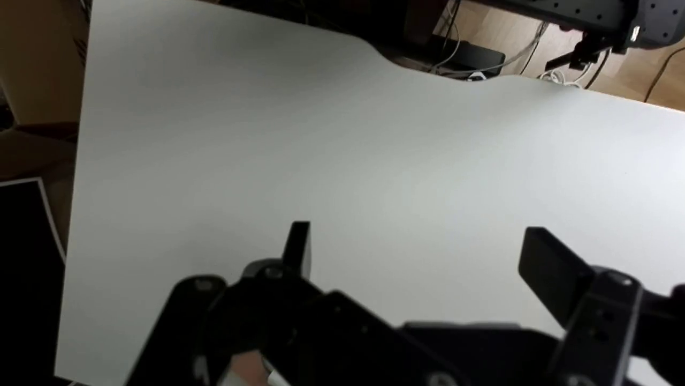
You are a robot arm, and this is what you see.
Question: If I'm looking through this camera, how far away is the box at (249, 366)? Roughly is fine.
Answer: approximately 64 cm

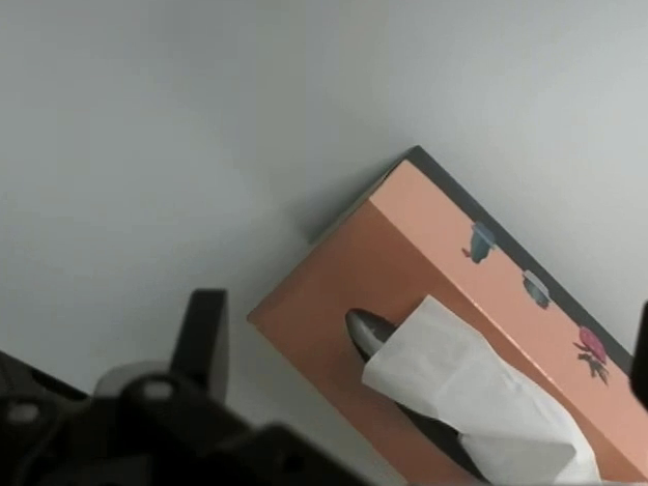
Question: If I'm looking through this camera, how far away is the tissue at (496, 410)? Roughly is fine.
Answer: approximately 37 cm

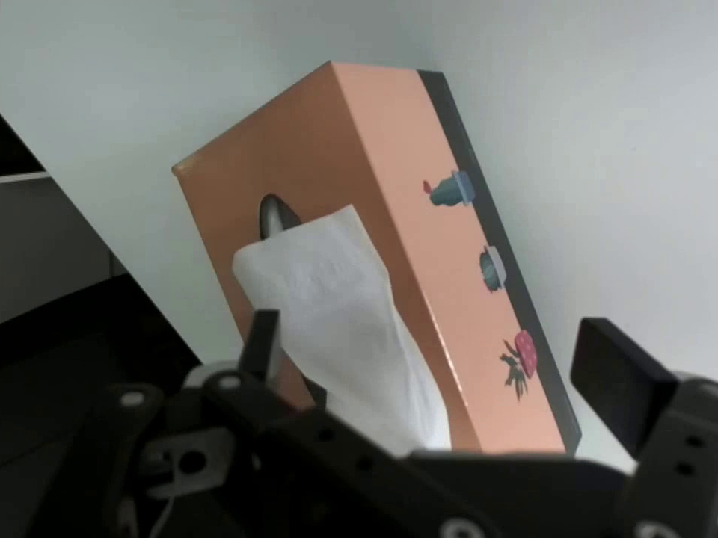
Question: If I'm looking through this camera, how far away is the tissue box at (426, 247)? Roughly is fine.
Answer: approximately 24 cm

